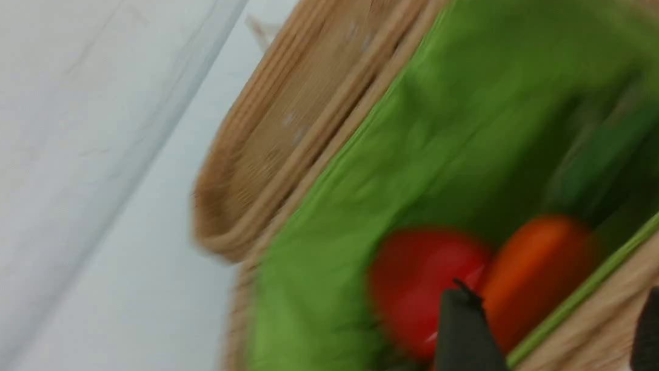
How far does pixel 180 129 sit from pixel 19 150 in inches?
5.33

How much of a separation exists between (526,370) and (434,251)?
9.4 cm

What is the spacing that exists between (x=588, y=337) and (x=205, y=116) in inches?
15.62

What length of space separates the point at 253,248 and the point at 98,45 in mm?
282

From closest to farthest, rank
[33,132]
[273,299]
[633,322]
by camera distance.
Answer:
[633,322] → [273,299] → [33,132]

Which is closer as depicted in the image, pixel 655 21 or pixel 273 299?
pixel 655 21

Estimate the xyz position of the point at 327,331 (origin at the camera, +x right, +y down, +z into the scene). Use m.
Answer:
(-0.001, 0.084, 0.314)

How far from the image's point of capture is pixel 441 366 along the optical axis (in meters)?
0.08

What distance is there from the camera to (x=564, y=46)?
269 millimetres

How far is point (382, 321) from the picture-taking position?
30.6cm

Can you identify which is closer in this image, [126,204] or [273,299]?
[273,299]

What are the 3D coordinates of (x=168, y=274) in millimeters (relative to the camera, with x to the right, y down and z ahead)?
(-142, 79, 488)

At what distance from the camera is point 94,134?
1.692ft

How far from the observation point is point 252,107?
1.280ft

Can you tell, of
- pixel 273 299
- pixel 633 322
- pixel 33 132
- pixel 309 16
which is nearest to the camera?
pixel 633 322

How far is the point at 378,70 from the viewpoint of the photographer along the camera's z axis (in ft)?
0.91

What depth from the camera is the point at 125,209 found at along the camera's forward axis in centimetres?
54.3

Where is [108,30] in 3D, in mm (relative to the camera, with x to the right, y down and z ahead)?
(-185, -130, 469)

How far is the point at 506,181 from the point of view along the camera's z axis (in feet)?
1.02

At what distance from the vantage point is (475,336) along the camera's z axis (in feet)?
0.30

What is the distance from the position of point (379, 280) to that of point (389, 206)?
0.146 ft

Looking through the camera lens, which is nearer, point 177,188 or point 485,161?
point 485,161

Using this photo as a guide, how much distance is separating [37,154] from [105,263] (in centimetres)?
11.9
